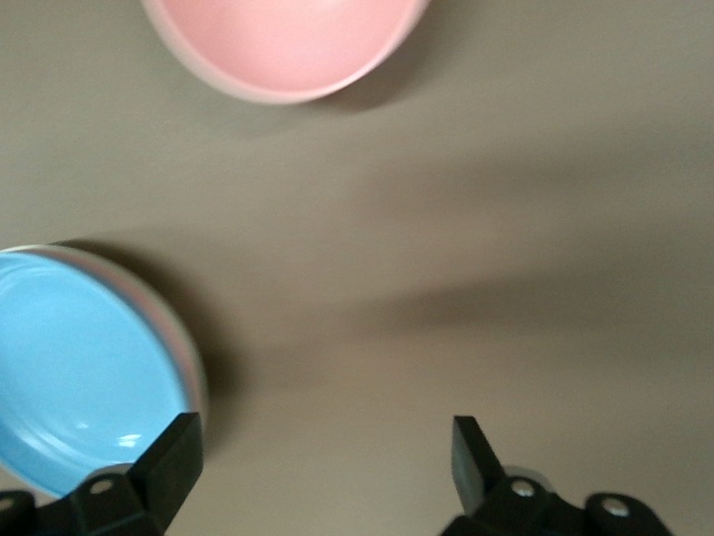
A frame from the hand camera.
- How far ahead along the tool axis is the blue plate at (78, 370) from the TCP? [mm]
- 136 millimeters
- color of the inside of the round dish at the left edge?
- Light blue
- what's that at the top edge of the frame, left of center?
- It's a pink bowl, partly cut off by the top of the frame.
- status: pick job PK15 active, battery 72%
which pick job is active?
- The active pick job is PK15.
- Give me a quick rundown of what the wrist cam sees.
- A pink bowl at the top and a light blue dish stacked on another dish at the left, on a plain grayish-beige surface, with two black gripper fingers at the bottom.
